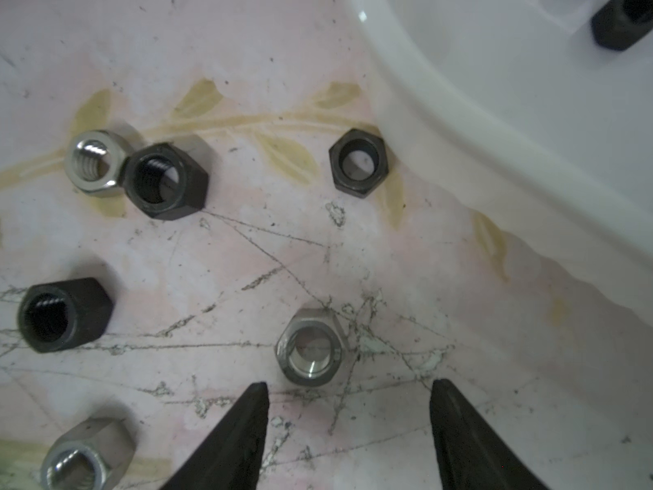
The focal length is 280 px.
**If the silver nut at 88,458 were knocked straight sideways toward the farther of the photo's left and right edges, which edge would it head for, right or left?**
right

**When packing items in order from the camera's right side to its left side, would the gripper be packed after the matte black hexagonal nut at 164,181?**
no

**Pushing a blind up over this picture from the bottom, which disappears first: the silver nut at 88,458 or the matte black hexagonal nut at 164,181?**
the silver nut

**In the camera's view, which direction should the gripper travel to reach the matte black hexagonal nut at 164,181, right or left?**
left

